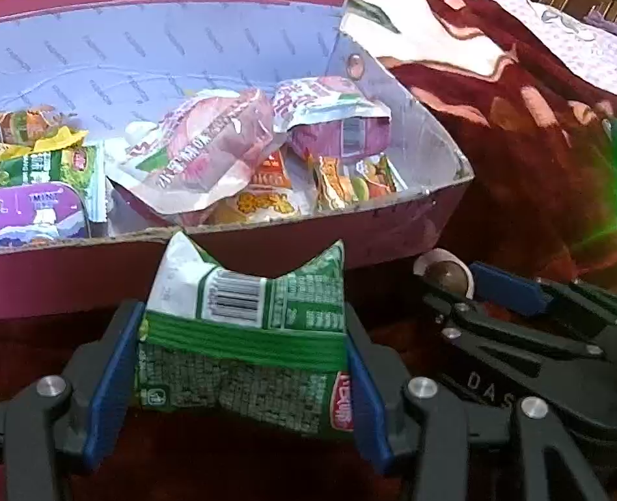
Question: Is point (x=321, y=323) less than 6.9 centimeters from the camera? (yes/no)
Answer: no

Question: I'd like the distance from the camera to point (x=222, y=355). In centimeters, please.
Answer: 10.0 centimeters

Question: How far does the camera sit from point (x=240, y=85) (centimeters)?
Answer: 27.2 centimeters

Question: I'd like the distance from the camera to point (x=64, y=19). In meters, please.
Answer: 0.177 meters

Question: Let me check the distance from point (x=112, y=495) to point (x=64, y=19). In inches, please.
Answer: 9.9 inches

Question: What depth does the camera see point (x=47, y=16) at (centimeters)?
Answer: 17.1 centimeters

